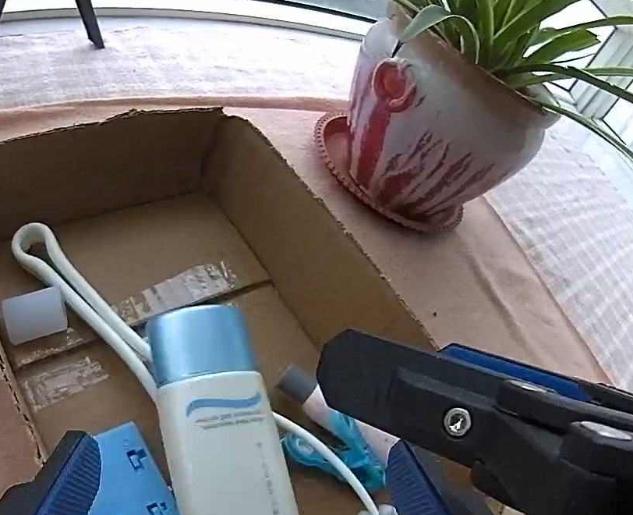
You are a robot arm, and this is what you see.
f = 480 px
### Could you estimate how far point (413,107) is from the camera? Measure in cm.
roughly 30.8 centimetres

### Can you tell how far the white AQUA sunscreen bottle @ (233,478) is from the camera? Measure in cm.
roughly 15.2 centimetres

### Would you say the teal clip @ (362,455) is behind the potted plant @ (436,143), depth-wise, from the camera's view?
nope

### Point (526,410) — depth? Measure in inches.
roughly 2.7 inches

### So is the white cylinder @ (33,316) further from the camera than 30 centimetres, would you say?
nope

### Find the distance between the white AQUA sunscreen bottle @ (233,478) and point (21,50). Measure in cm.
roughly 41.0 centimetres

